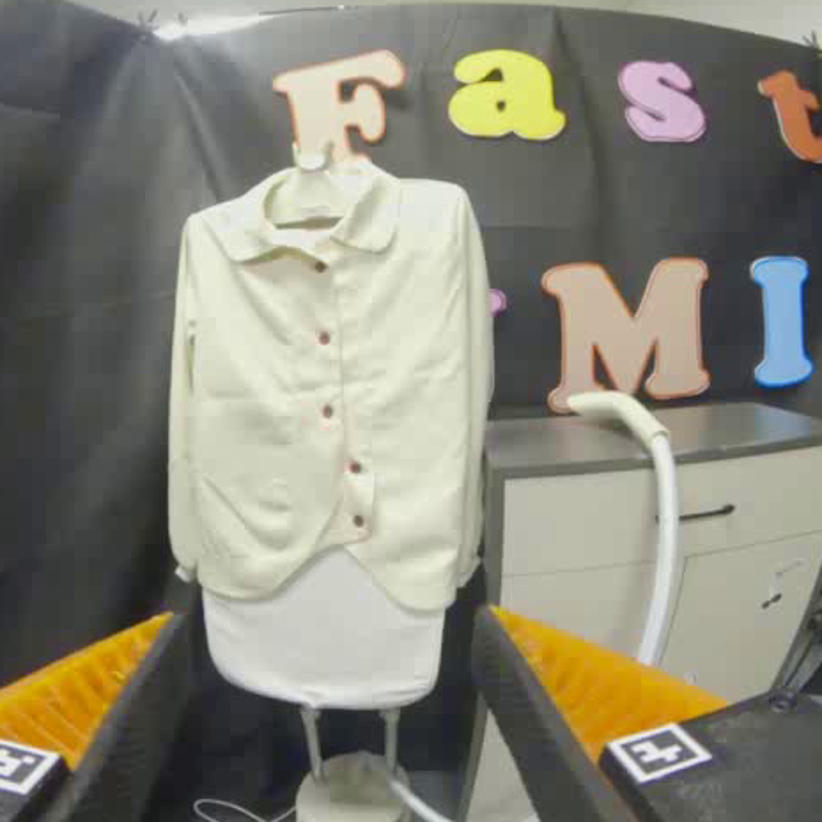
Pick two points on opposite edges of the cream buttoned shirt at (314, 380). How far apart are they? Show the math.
True size ≈ 43.9 cm
Edges: (173, 372), (490, 390)
Apparent size = sqrt((490 - 173)^2 + (390 - 372)^2) = 318 px
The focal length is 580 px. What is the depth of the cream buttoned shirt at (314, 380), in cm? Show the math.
Distance from the camera = focal length * true size / apparent size = 580 * 43.9 / 318 = 80.1 cm
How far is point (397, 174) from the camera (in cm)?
106.9
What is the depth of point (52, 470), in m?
0.799
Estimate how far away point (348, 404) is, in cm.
71.9
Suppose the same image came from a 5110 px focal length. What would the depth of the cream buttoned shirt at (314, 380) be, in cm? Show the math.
Distance from the camera = focal length * true size / apparent size = 5110 * 43.9 / 318 = 705.4 cm
